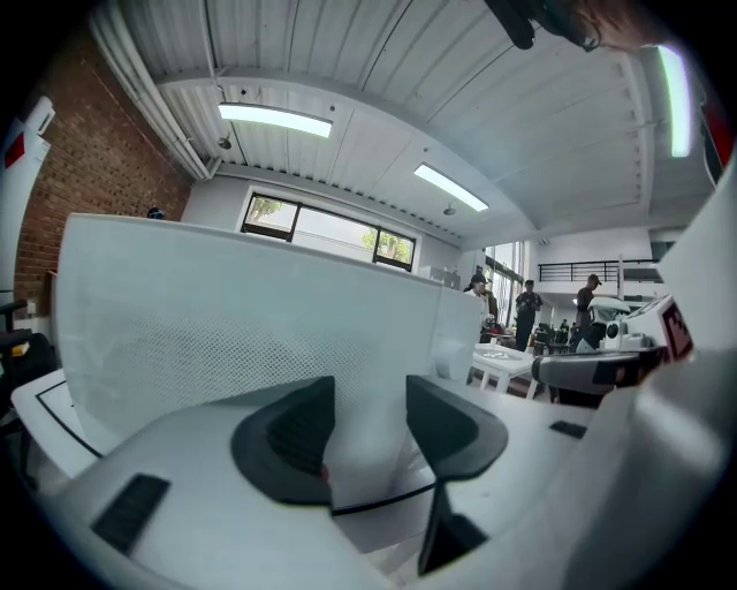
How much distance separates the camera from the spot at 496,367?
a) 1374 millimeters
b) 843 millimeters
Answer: b
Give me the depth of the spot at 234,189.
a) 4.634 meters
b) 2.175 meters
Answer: b
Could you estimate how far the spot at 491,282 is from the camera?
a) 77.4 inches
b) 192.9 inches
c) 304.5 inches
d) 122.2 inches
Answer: b
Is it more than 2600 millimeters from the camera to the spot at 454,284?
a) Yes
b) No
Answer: a
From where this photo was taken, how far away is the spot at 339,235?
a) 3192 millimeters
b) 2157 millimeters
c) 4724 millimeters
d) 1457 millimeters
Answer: a
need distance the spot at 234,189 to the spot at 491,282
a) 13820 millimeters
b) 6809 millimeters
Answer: b
